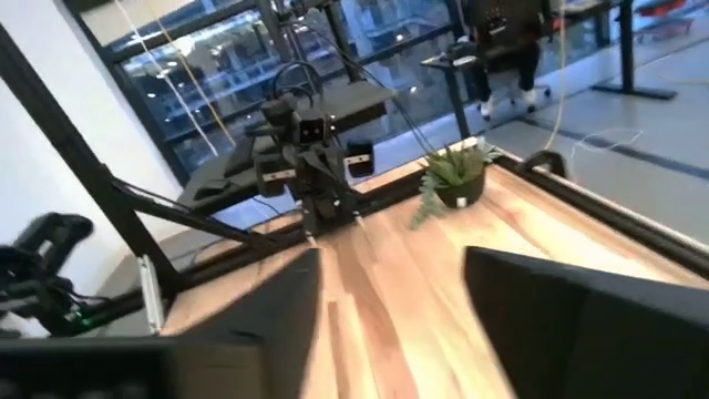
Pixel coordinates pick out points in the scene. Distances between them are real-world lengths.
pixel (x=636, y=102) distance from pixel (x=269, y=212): 2.96 m
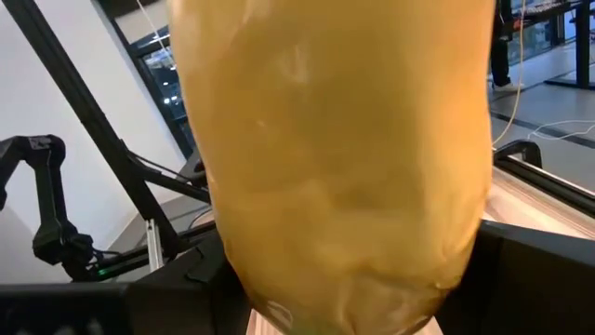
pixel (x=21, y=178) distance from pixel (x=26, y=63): 0.92 m
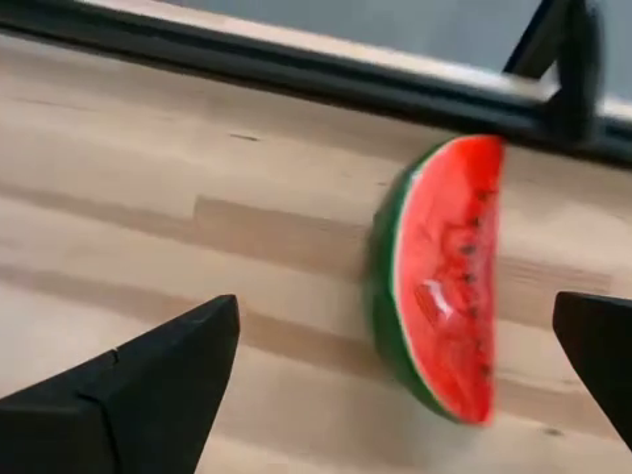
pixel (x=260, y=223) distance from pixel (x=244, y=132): 0.05 m
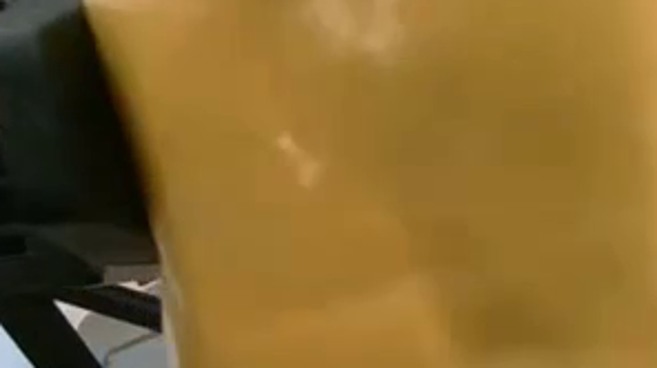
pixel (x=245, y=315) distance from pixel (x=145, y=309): 0.53 m
